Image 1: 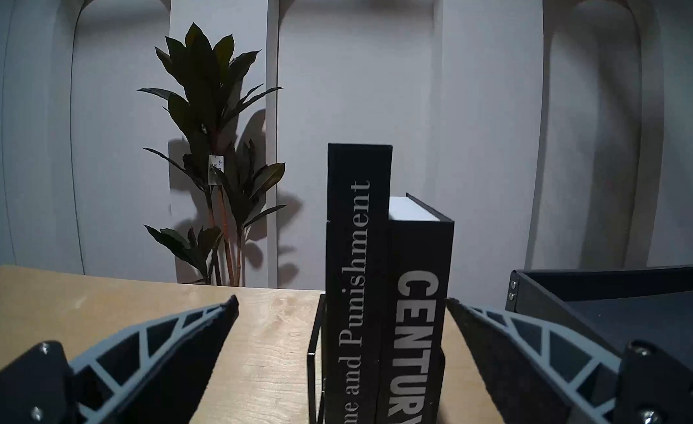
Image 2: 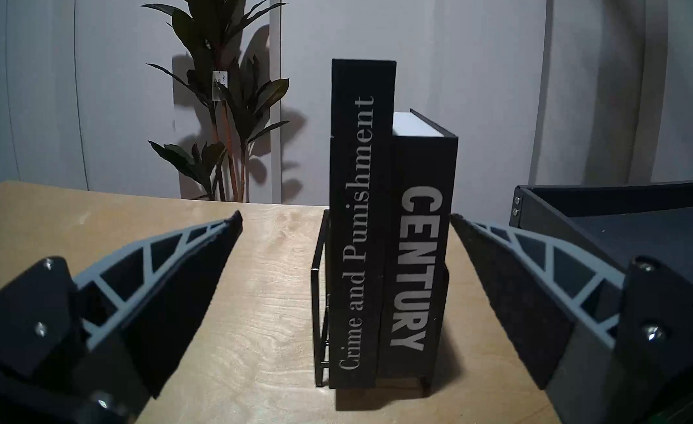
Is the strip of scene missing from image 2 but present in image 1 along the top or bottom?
top
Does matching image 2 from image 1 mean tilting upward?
no
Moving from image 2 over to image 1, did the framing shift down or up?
up
